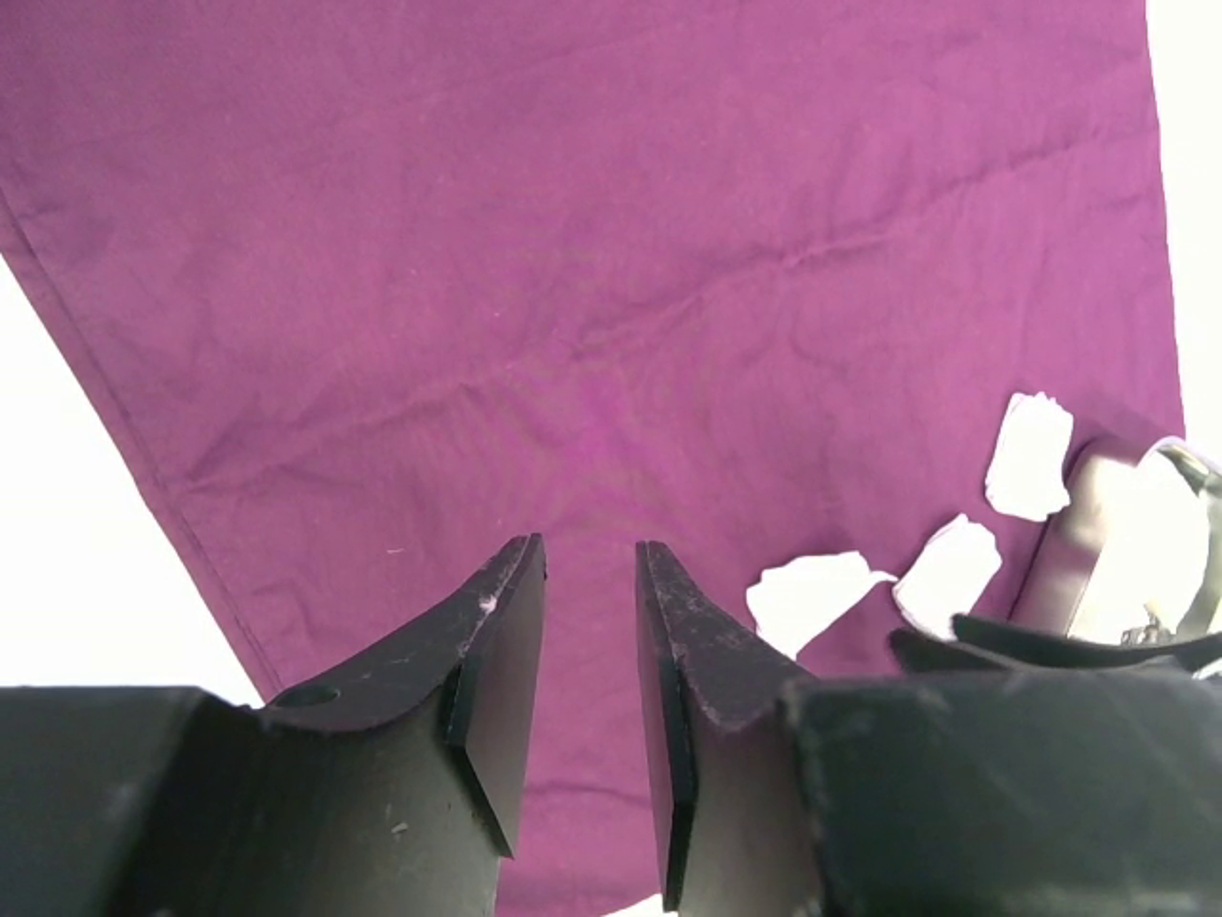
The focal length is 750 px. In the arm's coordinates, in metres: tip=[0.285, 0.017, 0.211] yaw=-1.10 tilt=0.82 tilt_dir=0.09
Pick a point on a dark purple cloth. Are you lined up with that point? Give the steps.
Dark purple cloth: at (405, 285)
Spot straight below the gripper: (433, 446)
Gap right in the picture ≈ -0.009 m
Gap up in the picture ≈ 0.070 m
Picture right, in the arm's axes = (cos(yaw), sin(yaw)) = (cos(-1.10), sin(-1.10)) = (0.454, -0.891)
Picture up, in the arm's axes = (-sin(yaw), cos(yaw)) = (0.891, 0.454)
Move = gap right * picture right + gap up * picture up = -0.009 * (0.454, -0.891) + 0.070 * (0.891, 0.454) = (0.058, 0.040) m
Goal = tip + move = (0.285, 0.017) + (0.058, 0.040) = (0.343, 0.057) m
Length of the move = sqrt(0.058^2 + 0.040^2) = 0.070 m
Lined up (within 0.02 m)? 0.070 >= 0.02, so no
